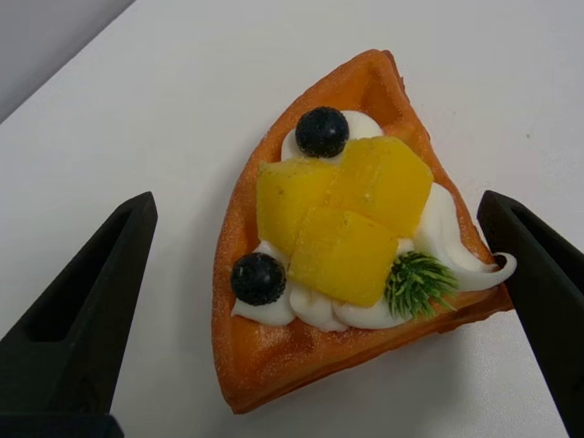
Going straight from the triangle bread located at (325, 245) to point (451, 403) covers 0.081 m.
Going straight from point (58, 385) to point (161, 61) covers 0.150 m.
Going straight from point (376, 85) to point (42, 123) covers 0.142 m.
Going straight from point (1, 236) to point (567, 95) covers 0.223 m.
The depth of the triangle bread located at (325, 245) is 0.091 m.
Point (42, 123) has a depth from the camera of 0.179 m.
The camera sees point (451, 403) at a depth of 0.135 m.
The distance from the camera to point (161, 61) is 0.181 m.
